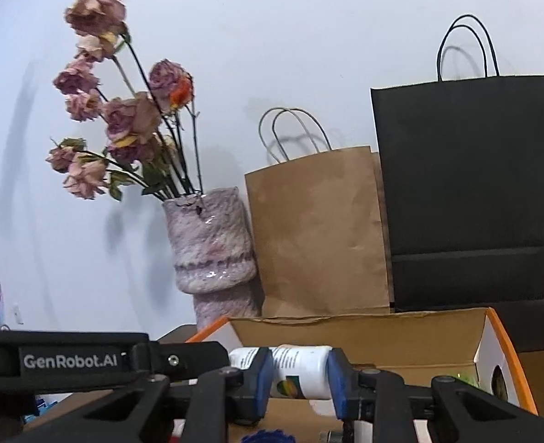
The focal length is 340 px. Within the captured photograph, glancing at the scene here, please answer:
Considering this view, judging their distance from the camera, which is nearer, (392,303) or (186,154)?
(392,303)

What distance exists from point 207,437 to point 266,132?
1.733ft

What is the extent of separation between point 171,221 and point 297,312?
231 millimetres

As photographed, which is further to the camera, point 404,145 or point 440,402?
point 404,145

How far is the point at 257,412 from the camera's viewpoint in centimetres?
8.2

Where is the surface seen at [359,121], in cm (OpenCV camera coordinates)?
(12.7, -15.1, 48.2)

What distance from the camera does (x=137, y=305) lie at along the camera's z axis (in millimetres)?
759

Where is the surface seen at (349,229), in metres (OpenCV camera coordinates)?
(0.101, 0.009, 0.441)

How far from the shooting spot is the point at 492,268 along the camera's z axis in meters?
0.322

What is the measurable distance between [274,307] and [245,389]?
1.426 feet

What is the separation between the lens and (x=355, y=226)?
437 millimetres

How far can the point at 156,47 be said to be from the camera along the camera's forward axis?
633mm

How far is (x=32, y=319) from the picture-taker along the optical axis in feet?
3.648

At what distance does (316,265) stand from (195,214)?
18.7 centimetres

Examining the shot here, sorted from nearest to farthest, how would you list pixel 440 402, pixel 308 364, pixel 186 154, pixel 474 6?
pixel 440 402 < pixel 308 364 < pixel 474 6 < pixel 186 154

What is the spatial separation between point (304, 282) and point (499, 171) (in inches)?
11.81

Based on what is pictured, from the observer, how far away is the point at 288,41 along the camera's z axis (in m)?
0.511

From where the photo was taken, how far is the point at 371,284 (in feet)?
1.397

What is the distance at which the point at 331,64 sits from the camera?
1.600ft

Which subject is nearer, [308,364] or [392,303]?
[308,364]

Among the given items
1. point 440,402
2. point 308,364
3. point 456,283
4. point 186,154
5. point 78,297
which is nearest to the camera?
point 440,402

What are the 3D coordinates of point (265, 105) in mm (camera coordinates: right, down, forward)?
(-13, -193, 545)

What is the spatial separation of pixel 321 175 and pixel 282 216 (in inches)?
3.35
